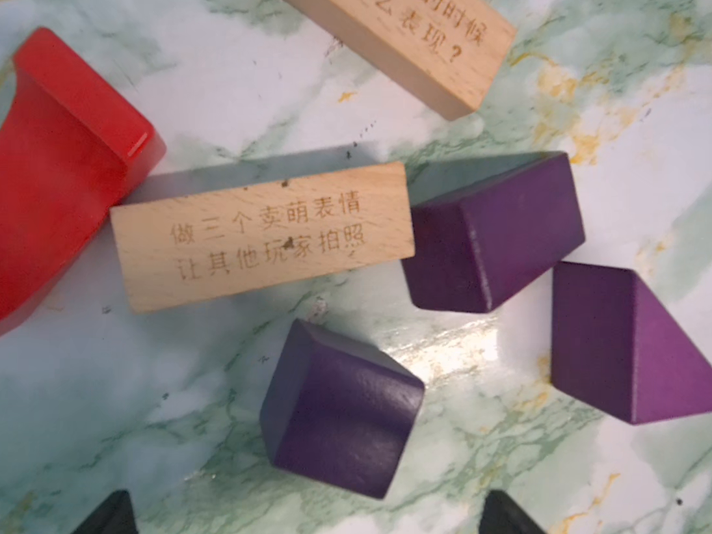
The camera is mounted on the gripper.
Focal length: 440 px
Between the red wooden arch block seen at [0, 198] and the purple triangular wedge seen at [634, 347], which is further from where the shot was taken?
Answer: The purple triangular wedge.
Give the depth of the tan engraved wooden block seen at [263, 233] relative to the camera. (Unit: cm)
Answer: 11 centimetres.
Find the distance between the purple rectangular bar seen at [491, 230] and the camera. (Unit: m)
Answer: 0.12 metres.
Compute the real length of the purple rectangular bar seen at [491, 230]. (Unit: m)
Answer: 0.06 metres.
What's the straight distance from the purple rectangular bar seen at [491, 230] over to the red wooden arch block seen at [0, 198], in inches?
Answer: 5 inches.
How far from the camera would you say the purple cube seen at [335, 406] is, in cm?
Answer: 11 centimetres.
